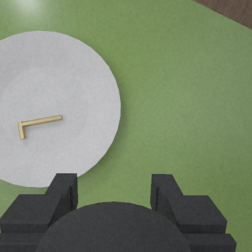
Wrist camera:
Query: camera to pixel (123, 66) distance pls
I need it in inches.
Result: Looks like 15.1 inches.
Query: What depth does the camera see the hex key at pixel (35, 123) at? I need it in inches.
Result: 13.4 inches or so.
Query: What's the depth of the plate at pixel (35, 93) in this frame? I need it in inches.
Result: 13.9 inches from the camera.
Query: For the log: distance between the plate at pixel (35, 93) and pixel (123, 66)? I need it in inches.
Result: Close to 6.5 inches.
